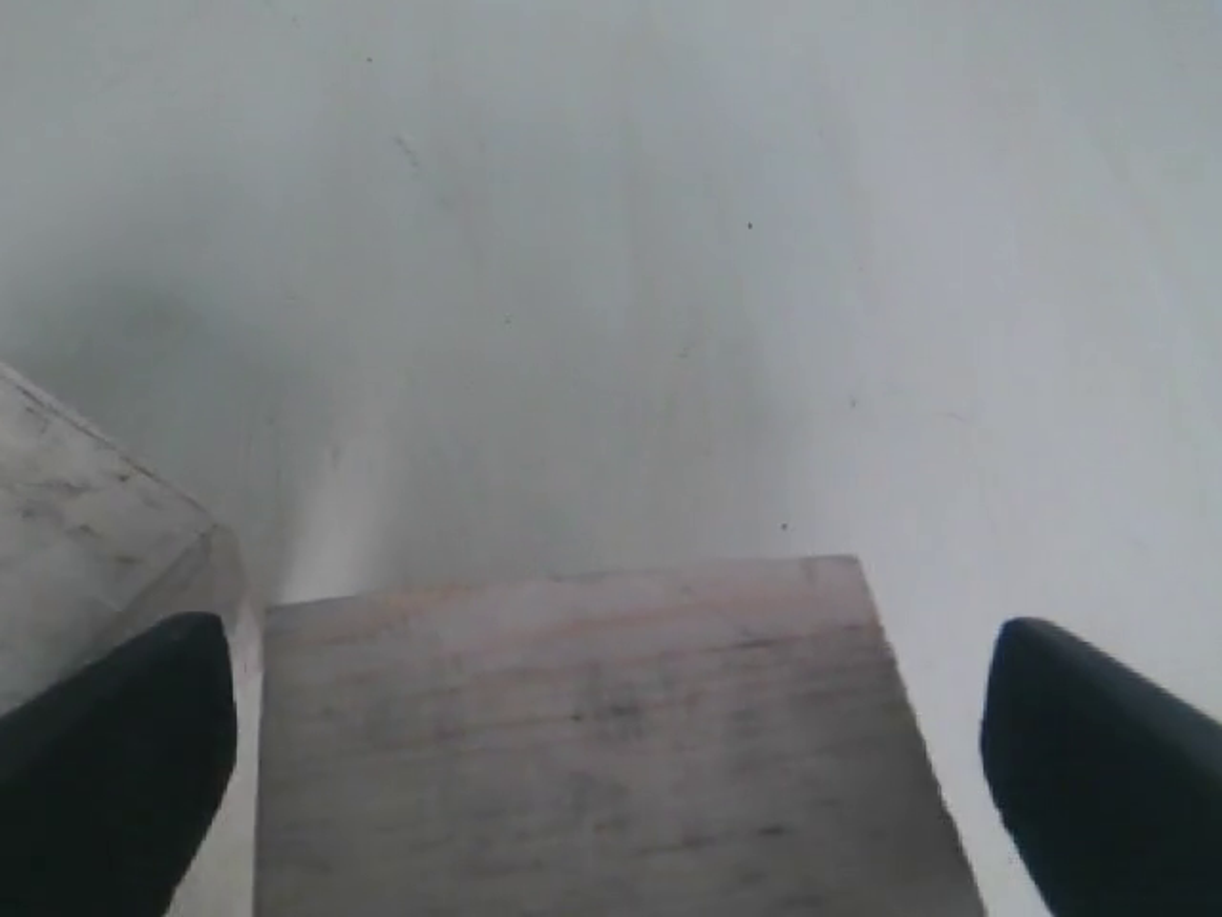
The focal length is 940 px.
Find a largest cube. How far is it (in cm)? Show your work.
Location: (583, 726)
Endpoints: (266, 736), (919, 736)
Span in the image = 919 − 266 = 653 px
True span ≈ 7.7 cm
Depth = focal length × true span / span in the image = 940 × 7.7 / 653 = 11.1 cm
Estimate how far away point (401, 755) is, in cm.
10.7
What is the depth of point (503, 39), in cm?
32.2
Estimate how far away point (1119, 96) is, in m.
0.370
